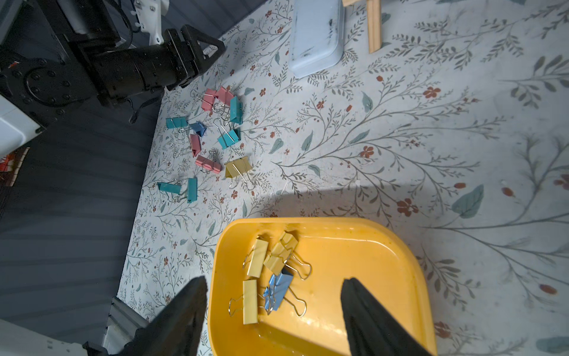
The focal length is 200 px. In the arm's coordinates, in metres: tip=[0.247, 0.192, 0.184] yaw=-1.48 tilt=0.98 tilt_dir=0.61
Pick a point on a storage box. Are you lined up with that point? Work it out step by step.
Storage box: at (354, 252)
Where the gripper would land if it went straight down: (367, 267)
Gap right in the picture ≈ -0.013 m
Gap up in the picture ≈ 0.015 m
Picture right, in the arm's axes = (cos(yaw), sin(yaw)) = (cos(-1.48), sin(-1.48)) = (0.091, -0.996)
Picture up, in the arm's axes = (-sin(yaw), cos(yaw)) = (0.996, 0.091)
Move = gap right · picture right + gap up · picture up = -0.013 · (0.091, -0.996) + 0.015 · (0.996, 0.091) = (0.014, 0.014) m
Target = tip + move = (0.247, 0.192) + (0.014, 0.014) = (0.261, 0.206) m
Distance to move = √(0.014² + 0.014²) = 0.01980 m
Lined up (within 0.02 m)? 0.01980 < 0.02, so yes
